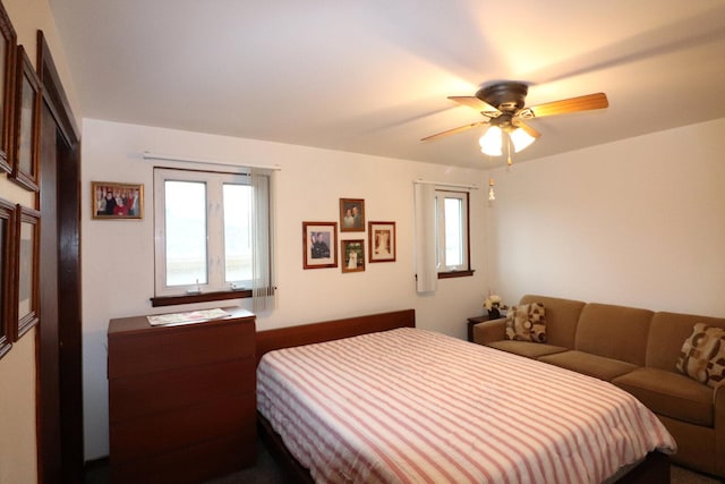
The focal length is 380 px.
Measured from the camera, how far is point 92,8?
145 centimetres

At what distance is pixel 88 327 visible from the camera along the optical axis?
2.65 metres

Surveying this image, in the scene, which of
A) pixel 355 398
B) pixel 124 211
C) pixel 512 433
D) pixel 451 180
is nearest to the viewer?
pixel 512 433

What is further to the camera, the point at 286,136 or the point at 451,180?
the point at 451,180

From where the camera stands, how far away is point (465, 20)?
62.1 inches

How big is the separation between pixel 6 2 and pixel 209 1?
0.67m

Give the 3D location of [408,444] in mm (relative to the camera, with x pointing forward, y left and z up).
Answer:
(1632, -195, -862)

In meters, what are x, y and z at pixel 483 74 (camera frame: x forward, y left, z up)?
(2.06, -0.65, 0.90)

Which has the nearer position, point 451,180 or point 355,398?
point 355,398

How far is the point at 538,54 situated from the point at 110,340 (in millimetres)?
2766

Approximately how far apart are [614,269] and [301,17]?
11.8ft

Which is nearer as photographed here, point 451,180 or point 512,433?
point 512,433

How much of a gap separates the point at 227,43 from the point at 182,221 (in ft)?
5.54

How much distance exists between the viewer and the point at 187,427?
242 cm

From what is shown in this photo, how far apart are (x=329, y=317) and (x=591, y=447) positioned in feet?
7.67

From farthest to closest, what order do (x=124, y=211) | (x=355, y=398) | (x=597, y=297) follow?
(x=597, y=297), (x=124, y=211), (x=355, y=398)

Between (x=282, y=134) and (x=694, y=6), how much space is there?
2.55 meters

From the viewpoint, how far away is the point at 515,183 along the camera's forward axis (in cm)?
453

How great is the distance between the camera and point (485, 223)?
15.9ft

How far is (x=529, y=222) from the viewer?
14.5 ft

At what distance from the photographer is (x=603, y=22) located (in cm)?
160

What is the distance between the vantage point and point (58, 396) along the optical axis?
2082 millimetres

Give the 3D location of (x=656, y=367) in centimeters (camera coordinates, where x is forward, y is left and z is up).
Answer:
(307, -235, -100)
